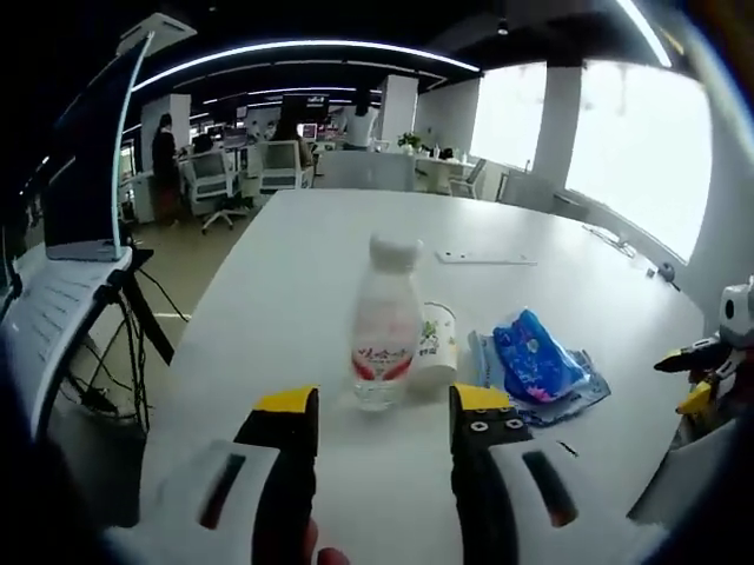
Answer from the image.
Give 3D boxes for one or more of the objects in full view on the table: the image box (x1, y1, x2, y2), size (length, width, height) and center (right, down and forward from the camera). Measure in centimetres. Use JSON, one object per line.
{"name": "clear plastic bottle", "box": [351, 234, 423, 411], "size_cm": [4.5, 2.0, 17.1], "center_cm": [0.4, 5.5, 18.3]}

